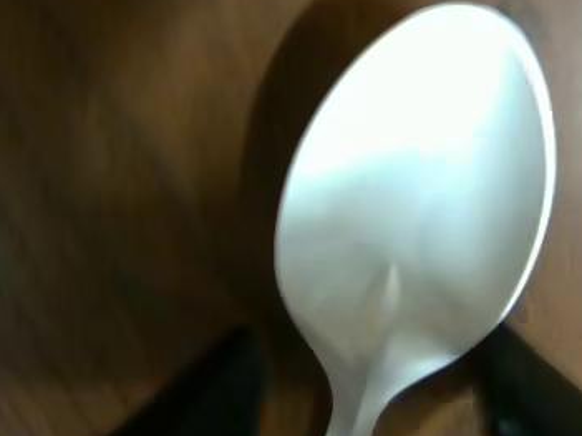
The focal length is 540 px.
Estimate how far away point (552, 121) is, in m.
0.08
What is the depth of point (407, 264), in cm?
8.3
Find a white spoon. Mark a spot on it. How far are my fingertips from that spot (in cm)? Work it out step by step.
Where the fingertips would meet: at (360, 365), depth ~ 9.5 cm
White spoon: at (417, 204), depth ~ 8.0 cm
Ahead = object depth - fingertip depth = 8.0 - 9.5 = -1.5 cm
Right of the fingertips ~ 0.8 cm
Down from the fingertips ~ -2.9 cm
Total distance = sqrt(ahead**2 + right**2 + down**2) = sqrt((-1.5)**2 + 0.8**2 + (-2.9)**2) = 3.4 cm
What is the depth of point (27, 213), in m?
0.09
